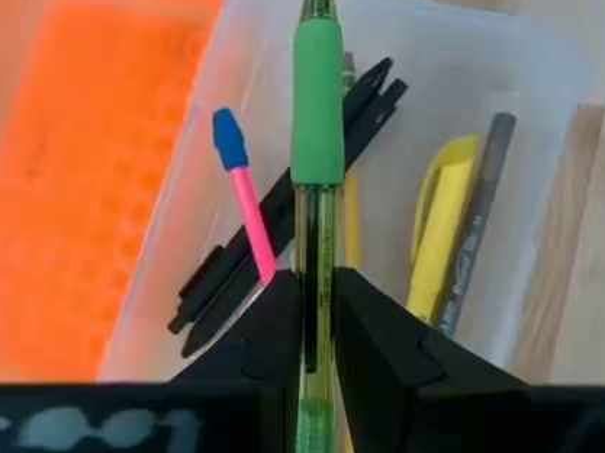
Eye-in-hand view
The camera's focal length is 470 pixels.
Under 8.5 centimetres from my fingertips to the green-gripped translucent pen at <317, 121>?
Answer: Yes
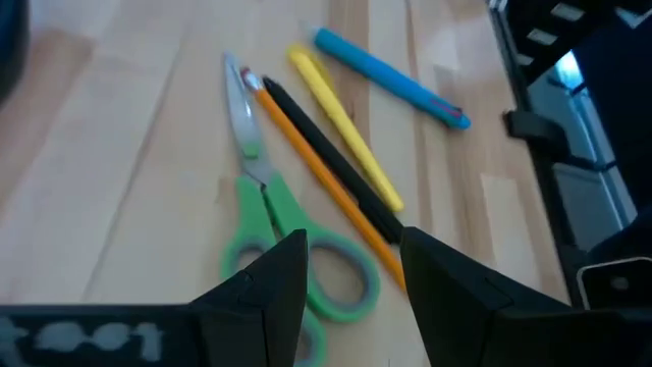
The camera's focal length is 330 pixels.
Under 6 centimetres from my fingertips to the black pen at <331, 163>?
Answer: No
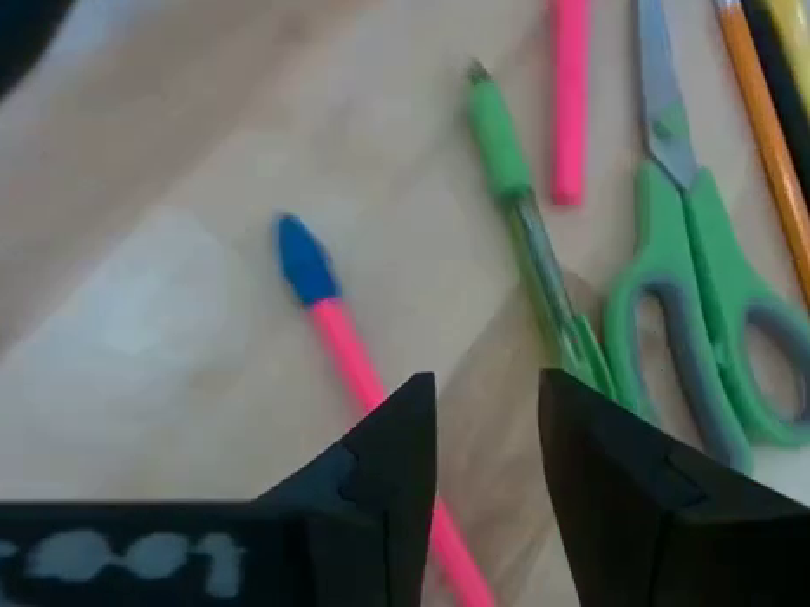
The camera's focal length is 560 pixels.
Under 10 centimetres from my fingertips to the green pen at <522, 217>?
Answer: Yes
